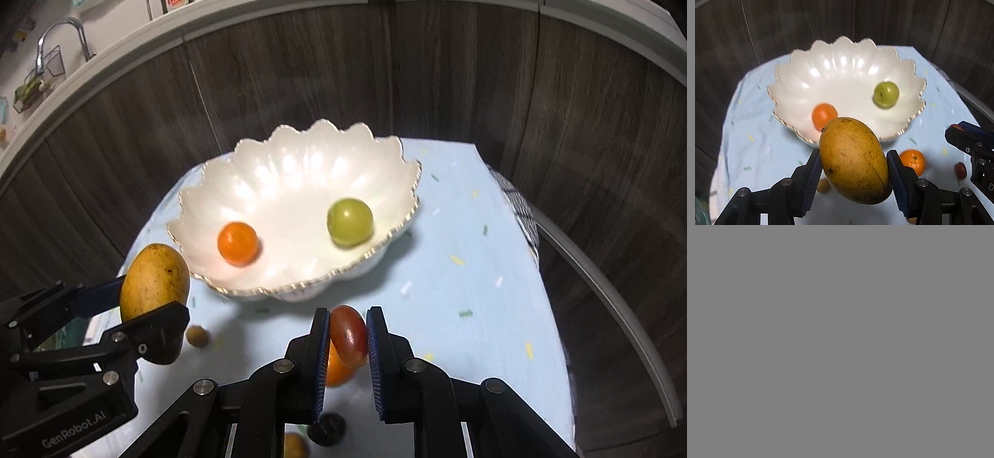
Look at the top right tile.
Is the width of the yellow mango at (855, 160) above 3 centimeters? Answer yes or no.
yes
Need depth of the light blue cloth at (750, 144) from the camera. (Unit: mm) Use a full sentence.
The z-distance from the camera to the light blue cloth at (750, 144) is 235 millimeters.
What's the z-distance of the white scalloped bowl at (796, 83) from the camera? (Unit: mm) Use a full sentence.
Looking through the camera, the white scalloped bowl at (796, 83) is about 305 millimeters away.
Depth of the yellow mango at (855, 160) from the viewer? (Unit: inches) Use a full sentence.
From where the picture was taken, the yellow mango at (855, 160) is about 3.9 inches away.
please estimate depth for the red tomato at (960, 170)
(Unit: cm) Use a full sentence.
The distance from the camera to the red tomato at (960, 170) is 20.6 centimeters.
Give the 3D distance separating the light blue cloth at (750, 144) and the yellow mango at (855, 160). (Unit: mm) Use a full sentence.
The distance separating the light blue cloth at (750, 144) and the yellow mango at (855, 160) is roughly 236 millimeters.
